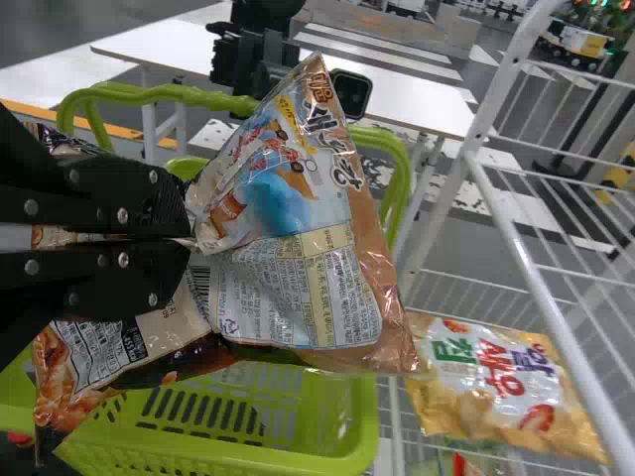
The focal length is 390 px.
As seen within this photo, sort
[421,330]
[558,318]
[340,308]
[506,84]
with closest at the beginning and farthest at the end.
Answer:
[340,308] → [558,318] → [506,84] → [421,330]

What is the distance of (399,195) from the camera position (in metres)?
0.285

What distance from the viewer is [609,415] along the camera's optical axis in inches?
7.15

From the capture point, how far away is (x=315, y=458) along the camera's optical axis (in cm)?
24.0

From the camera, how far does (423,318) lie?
51.5 cm

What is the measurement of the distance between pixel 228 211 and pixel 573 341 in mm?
199

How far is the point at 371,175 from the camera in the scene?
93.00 inches

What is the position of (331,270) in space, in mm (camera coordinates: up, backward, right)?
(-15, -165, 4)

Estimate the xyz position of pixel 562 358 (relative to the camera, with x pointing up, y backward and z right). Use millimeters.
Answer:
(-68, -213, 132)

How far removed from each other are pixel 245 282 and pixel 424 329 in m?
0.377

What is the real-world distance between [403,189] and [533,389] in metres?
0.325

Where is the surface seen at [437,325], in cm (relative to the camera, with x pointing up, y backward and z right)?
(-11.7, -50.5, 14.9)

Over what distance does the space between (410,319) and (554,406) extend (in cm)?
18.5

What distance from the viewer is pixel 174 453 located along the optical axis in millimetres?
234

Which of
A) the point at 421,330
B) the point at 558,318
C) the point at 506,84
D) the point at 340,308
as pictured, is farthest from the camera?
the point at 421,330

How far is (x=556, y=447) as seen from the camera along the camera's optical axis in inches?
16.87

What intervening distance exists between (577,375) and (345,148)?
16.7cm

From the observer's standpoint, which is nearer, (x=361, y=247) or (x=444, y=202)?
(x=361, y=247)

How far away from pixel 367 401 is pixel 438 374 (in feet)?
0.662

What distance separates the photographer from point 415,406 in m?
0.425

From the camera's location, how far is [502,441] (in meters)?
0.415

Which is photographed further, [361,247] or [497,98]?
[497,98]

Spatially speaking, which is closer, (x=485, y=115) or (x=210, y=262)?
(x=210, y=262)
